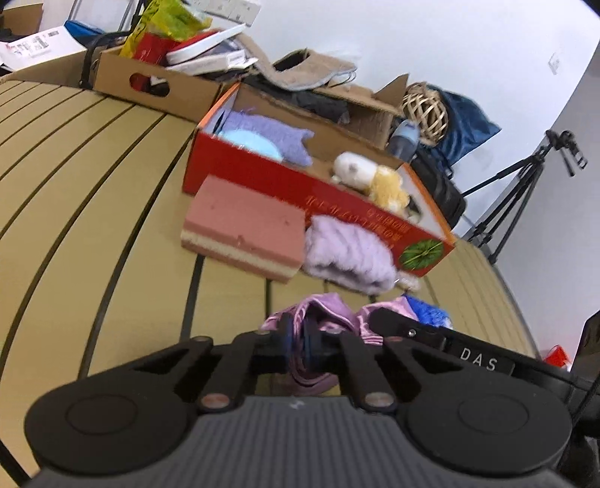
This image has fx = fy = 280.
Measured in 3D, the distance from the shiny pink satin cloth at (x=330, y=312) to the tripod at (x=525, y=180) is 112.3 cm.
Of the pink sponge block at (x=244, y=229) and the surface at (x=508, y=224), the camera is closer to the pink sponge block at (x=244, y=229).
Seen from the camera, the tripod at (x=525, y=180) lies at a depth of 80.1 cm.
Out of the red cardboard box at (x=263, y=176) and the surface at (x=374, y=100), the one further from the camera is the surface at (x=374, y=100).
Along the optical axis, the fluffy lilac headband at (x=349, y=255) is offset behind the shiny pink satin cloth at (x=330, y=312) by 9.1 cm.
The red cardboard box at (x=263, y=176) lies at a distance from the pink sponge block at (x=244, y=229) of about 5.9 cm.
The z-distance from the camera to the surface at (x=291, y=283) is 24.7 cm.
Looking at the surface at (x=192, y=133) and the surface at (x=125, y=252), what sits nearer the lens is the surface at (x=125, y=252).
